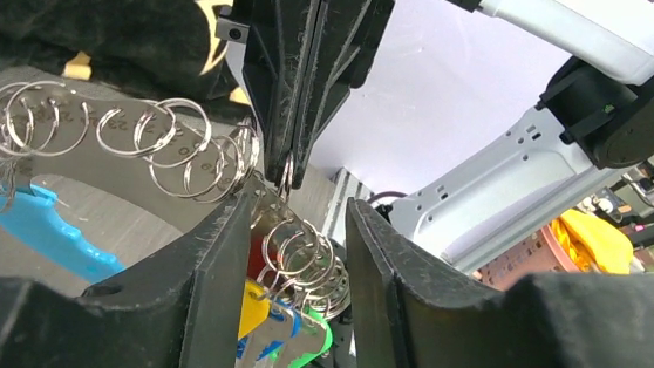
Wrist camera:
**whats the distance gripper tips -> the yellow key
Tell me briefly.**
Straight-line range from the fingertips to the yellow key: 0.046m.

